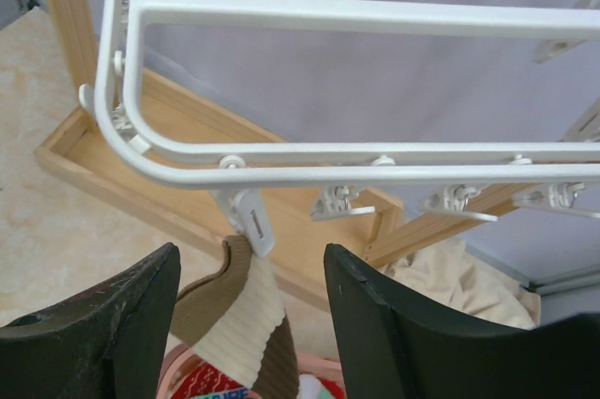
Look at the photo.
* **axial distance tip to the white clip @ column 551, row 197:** 60 mm.
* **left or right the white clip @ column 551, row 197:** Right.
